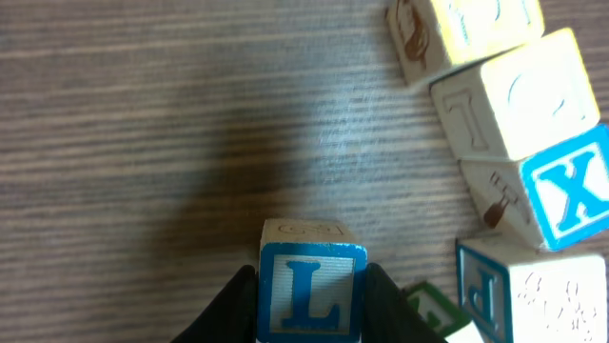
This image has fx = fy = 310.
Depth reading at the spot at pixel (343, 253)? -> 8.3 cm
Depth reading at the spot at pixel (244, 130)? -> 11.2 cm
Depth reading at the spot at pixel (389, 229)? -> 11.8 cm
